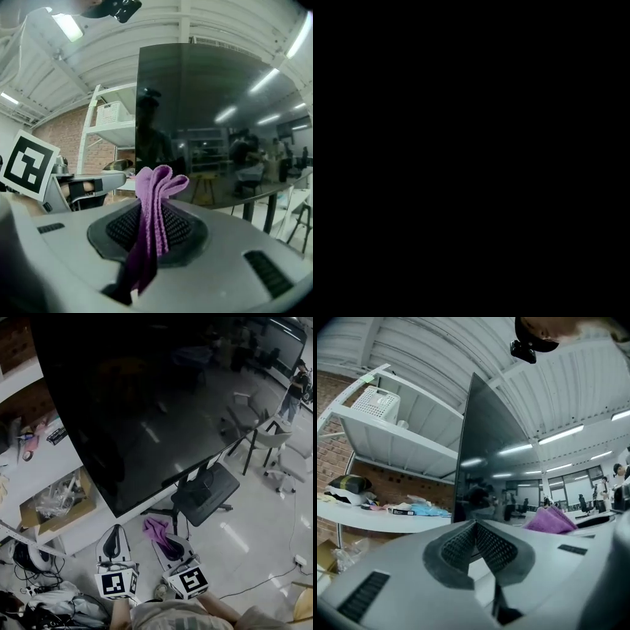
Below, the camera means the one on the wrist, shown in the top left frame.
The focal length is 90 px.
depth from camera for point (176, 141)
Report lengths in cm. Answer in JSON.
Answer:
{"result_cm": 23.5}
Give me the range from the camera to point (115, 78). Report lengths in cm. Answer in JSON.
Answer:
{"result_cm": 143.7}
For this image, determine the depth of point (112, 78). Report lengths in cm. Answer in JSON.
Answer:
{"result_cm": 142.4}
